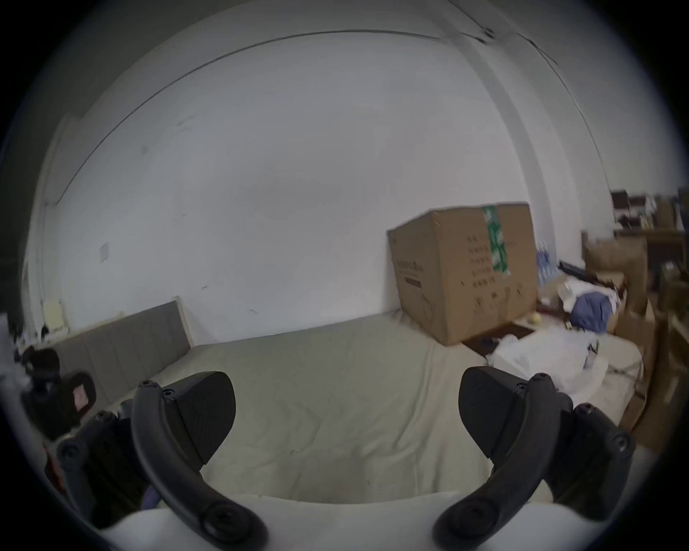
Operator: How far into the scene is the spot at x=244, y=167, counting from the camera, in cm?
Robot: 114.8 cm
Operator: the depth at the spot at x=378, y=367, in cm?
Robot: 64.5 cm
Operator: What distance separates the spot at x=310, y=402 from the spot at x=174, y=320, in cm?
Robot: 120.6 cm
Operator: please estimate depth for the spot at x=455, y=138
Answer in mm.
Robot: 1167 mm
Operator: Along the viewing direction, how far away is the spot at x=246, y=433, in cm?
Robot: 38.9 cm
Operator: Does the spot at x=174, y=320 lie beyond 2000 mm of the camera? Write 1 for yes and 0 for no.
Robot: 0
